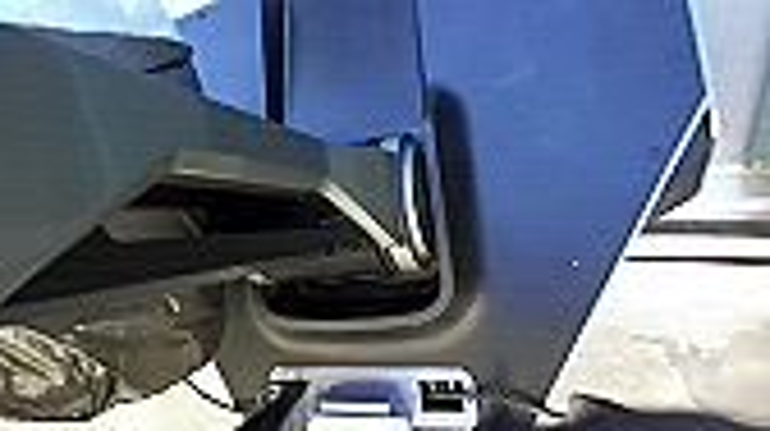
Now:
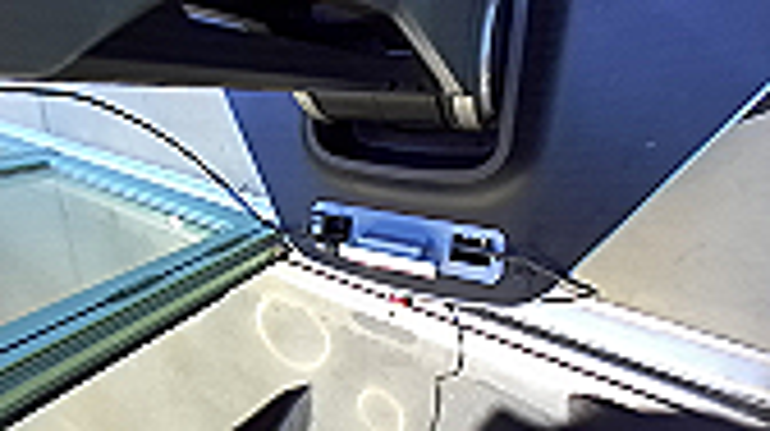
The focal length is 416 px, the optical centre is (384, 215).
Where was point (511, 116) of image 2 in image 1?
[446, 256]
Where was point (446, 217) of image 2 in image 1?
[408, 364]
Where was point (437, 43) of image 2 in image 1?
[364, 205]
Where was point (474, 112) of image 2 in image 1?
[412, 258]
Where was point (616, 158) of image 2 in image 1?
[551, 278]
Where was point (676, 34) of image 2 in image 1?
[565, 167]
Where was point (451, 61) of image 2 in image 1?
[381, 219]
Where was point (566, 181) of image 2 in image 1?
[513, 307]
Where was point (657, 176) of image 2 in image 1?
[592, 289]
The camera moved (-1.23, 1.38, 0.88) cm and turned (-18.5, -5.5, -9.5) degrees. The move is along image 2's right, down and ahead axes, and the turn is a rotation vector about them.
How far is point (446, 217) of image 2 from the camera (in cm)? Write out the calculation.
Same point in image 1: (408, 364)
Lens distortion: small
Without the rotation = (408, 364) rotated by (18.5, 5.5, 9.5) degrees = (433, 230)
Parallax in x = 433 - 446 = -13 px
Pixels from centre = 433 - 384 = 49 px
Depth = (focal length · move right - pixels from centre · move ahead) / parallax = (416 · (-1.23) - 49 · 0.88) / (-13) = (-511.68 - 43.12) / (-13) = -554.8 / (-13) = 42.7 cm
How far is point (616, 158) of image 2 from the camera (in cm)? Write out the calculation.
Same point in image 1: (551, 278)
Lens distortion: small
Without the rotation = (551, 278) rotated by (18.5, 5.5, 9.5) degrees = (596, 174)
Parallax in x = 596 - 616 = -20 px
Pixels from centre = 596 - 384 = 212 px
Depth = (focal length · move right - pixels from centre · move ahead) / parallax = (416 · (-1.23) - 212 · 0.88) / (-20) = (-511.68 - 186.56) / (-20) = -698.24 / (-20) = 34.9 cm
